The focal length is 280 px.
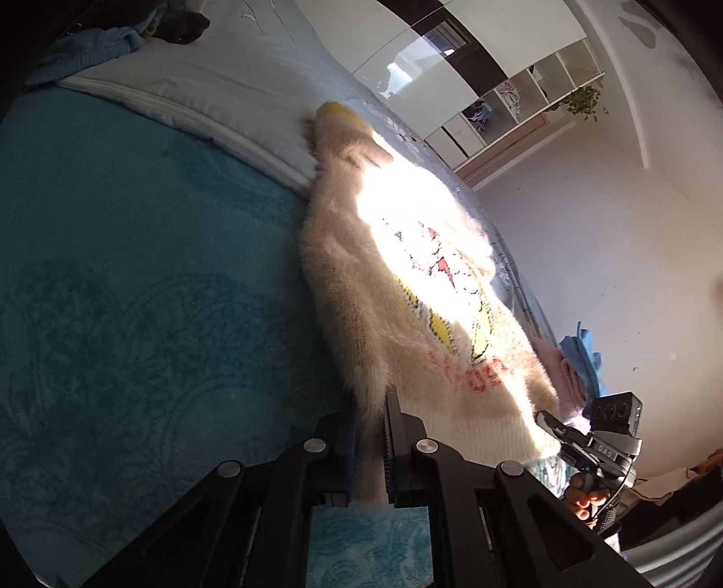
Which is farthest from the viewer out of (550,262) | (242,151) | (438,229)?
(550,262)

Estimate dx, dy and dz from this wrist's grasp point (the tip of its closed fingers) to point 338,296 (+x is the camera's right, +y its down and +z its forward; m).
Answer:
(-0.014, -0.046, 0.014)

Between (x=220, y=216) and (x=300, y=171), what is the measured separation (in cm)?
9.7

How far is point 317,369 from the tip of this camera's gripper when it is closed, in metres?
0.04

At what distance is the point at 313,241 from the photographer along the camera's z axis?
0.594 ft

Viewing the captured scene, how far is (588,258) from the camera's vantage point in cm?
179.4

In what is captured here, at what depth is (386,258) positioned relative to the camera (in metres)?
0.24

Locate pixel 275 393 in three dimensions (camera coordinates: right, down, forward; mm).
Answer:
(-47, 39, 135)

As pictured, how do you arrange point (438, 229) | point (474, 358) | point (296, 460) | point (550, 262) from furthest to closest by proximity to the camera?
1. point (550, 262)
2. point (438, 229)
3. point (474, 358)
4. point (296, 460)

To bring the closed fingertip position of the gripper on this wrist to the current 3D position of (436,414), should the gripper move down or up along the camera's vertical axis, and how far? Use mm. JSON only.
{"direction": "down", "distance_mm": 30}

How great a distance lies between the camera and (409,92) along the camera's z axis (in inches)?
52.52

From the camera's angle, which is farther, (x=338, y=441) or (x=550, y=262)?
(x=550, y=262)

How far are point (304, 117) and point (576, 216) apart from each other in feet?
9.14

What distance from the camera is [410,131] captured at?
1099 mm

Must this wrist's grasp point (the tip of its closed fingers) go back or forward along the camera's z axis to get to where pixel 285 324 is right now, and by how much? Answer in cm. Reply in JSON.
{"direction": "forward", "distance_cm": 2.6}

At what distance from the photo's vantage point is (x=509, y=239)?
8.452ft

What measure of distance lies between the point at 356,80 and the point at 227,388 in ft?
4.90

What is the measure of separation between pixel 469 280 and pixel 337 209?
0.704 feet

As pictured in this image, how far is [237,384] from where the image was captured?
4.83 inches

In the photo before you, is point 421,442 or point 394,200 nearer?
point 421,442

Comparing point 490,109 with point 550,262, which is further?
point 550,262

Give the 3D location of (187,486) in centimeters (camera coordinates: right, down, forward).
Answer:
(-7.5, 7.1, 8.3)

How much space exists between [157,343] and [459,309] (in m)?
0.27

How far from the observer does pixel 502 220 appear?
2.71 metres

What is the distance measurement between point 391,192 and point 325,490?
0.30m

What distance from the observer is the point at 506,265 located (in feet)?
2.79

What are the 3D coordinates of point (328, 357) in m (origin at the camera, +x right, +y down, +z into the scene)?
(-0.023, 0.024, 0.168)
